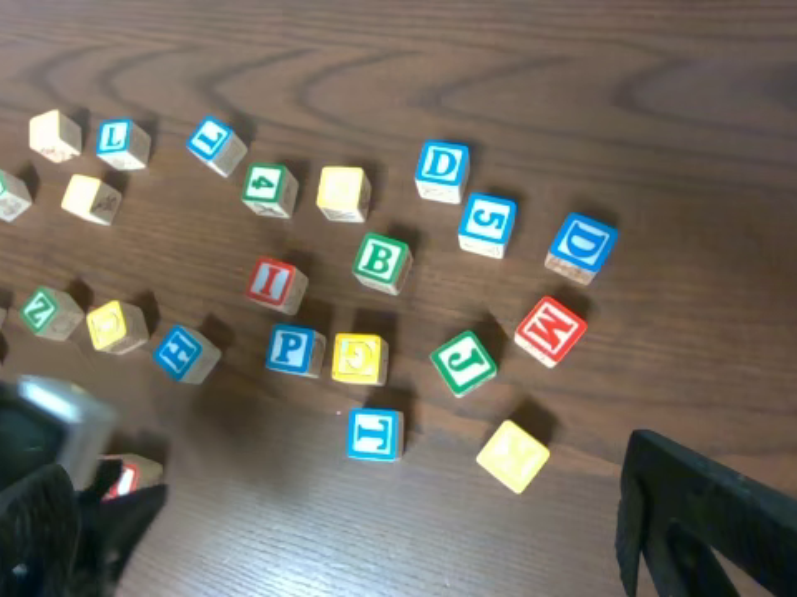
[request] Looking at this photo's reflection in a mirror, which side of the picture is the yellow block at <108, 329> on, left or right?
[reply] right
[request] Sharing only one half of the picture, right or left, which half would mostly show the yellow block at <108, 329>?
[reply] left
